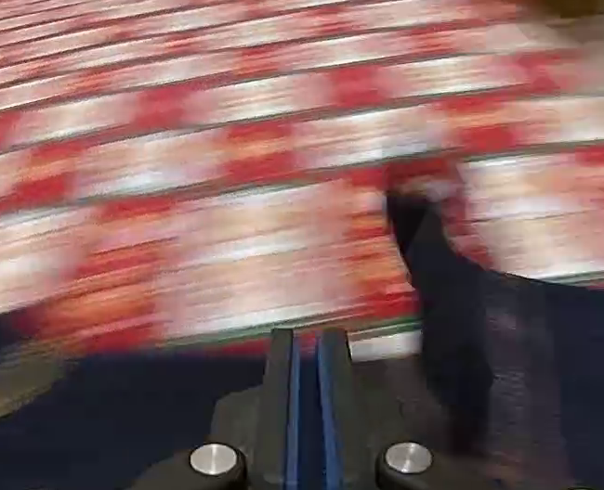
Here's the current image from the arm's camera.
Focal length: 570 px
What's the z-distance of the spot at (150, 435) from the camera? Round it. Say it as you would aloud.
twenty-five centimetres

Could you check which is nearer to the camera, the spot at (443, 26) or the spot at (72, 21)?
the spot at (443, 26)

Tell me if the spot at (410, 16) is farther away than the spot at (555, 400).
yes

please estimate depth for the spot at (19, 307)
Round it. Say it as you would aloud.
thirty-two centimetres

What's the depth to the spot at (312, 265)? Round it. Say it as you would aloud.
thirty-three centimetres

